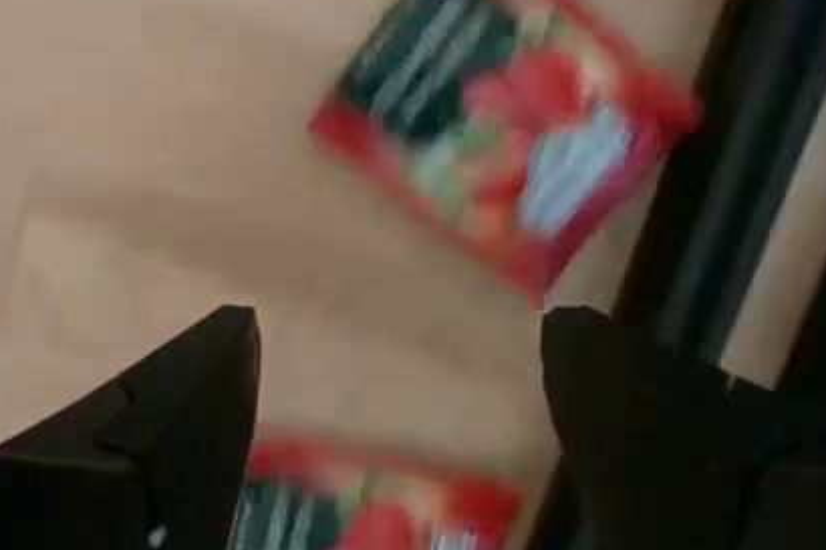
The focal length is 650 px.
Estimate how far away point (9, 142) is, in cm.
16.5
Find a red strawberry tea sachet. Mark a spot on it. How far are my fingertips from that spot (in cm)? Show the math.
Where the fingertips would meet: at (401, 318), depth ≈ 10.9 cm
Red strawberry tea sachet: at (498, 107), depth ≈ 16.9 cm
Ahead = object depth - fingertip depth = 16.9 - 10.9 = 6.0 cm
Right of the fingertips ≈ 3.1 cm
Down from the fingertips ≈ -4.4 cm
Distance = √(ahead² + right² + down²) = √(6.0² + 3.1² + (-4.4)²) = 8.1 cm
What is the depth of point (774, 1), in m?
0.15
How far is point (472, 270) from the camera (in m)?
0.18
